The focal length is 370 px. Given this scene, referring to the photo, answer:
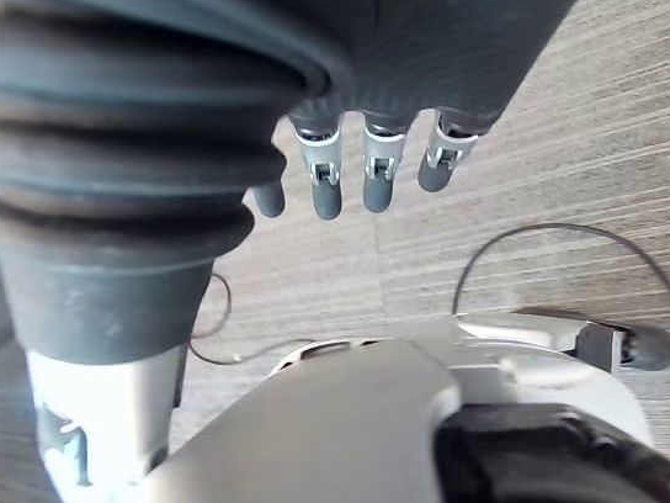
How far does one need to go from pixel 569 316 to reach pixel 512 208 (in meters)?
0.18

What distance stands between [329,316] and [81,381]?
0.69 meters

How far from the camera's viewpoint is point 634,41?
544 millimetres

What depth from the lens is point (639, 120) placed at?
1.762 ft

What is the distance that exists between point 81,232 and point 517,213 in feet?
2.08

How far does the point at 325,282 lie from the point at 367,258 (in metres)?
0.10

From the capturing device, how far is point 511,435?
66mm

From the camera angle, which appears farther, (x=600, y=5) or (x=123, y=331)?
(x=600, y=5)

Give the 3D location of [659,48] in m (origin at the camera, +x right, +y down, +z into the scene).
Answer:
(0.434, -0.271, 0.530)

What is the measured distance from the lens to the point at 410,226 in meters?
0.69

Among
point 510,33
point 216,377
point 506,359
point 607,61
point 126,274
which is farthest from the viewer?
point 216,377

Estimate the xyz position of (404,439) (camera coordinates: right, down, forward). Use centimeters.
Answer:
(1.2, 3.2, 6.2)

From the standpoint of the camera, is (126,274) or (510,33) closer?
(126,274)

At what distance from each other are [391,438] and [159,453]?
0.06 m

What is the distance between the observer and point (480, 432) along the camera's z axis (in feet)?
0.22

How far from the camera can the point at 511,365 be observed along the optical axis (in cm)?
16.3

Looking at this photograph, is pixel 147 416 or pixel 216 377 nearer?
pixel 147 416

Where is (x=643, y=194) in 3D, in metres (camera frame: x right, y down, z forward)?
(0.413, -0.076, 0.529)

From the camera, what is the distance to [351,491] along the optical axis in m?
0.05

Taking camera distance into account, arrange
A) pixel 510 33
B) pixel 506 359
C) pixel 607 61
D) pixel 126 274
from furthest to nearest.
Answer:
pixel 607 61 → pixel 506 359 → pixel 510 33 → pixel 126 274

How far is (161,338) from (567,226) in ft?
2.03

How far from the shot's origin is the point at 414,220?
0.68m

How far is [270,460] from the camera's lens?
0.05 m
